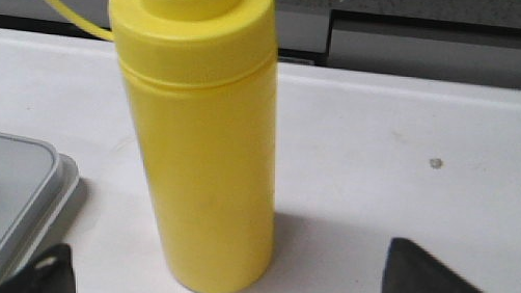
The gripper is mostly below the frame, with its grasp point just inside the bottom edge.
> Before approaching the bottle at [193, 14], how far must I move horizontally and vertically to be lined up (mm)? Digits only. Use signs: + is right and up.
-16, 51
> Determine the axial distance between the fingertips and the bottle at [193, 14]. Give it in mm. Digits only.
73
